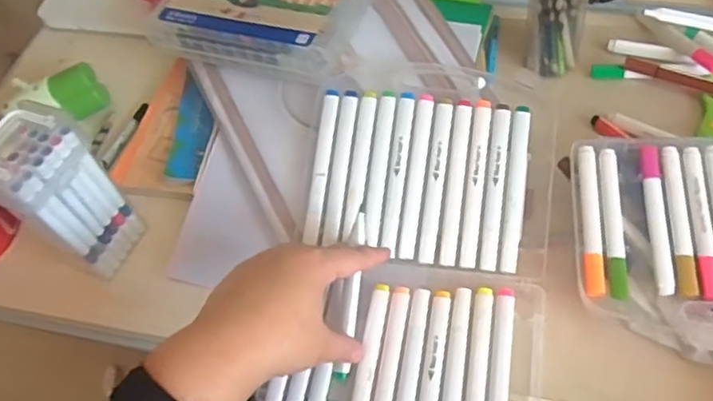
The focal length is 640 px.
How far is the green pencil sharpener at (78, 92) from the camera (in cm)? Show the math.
Endpoints: (65, 68), (93, 116)
Physical size ≈ 5.3 cm
Size in the image = √((93 - 65)² + (116 - 68)²) = 56 px
Distance from the camera = focal length × physical size / size in the image = 640 × 5.3 / 56 = 60.6 cm
